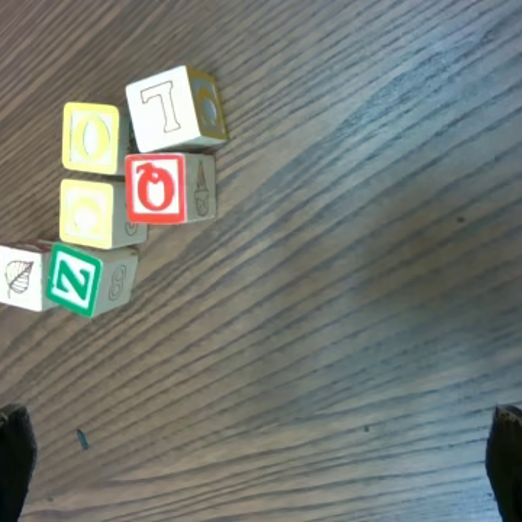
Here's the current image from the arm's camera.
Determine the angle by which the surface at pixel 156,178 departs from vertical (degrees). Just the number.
90

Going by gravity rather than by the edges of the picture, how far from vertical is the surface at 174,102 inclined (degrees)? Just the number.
89

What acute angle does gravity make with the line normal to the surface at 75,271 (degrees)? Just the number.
1

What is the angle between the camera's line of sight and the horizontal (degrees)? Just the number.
68

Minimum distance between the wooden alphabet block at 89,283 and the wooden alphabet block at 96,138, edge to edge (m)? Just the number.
0.04

